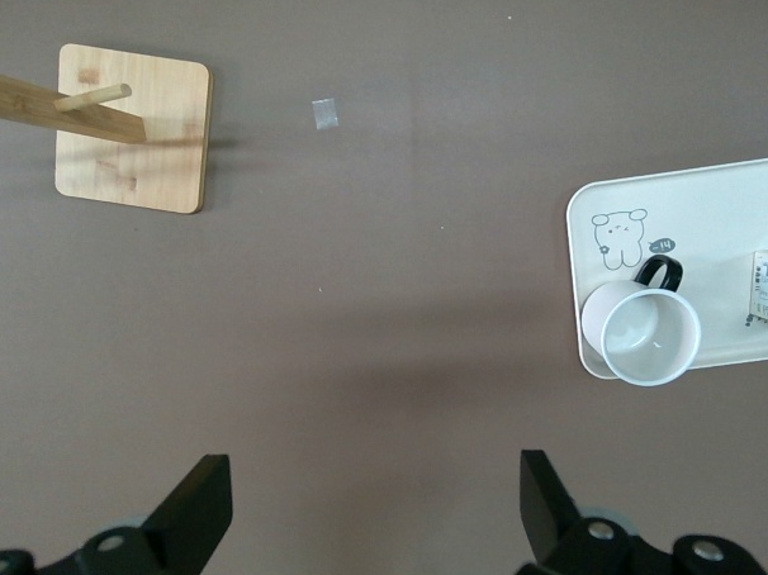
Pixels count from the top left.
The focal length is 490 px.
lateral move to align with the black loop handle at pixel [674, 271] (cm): 27.0 to the right
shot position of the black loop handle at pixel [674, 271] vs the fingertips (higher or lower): higher
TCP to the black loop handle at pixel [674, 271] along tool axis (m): 0.319
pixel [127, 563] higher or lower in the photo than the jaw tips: lower
